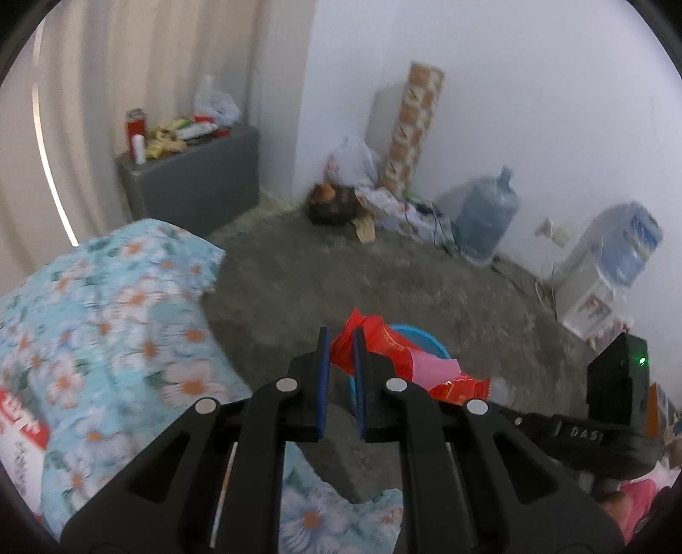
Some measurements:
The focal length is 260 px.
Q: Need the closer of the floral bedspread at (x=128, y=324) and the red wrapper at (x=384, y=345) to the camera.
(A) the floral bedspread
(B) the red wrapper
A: B
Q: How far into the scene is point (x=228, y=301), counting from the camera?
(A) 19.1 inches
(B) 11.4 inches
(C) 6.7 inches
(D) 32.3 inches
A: D
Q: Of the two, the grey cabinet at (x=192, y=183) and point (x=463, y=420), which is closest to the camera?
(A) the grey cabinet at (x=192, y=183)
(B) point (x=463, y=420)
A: B
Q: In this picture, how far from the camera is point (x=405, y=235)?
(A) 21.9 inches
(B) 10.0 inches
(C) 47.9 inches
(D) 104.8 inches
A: C
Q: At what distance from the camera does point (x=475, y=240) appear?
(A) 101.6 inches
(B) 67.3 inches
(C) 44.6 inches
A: C
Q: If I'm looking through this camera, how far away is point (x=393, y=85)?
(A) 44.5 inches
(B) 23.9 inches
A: A
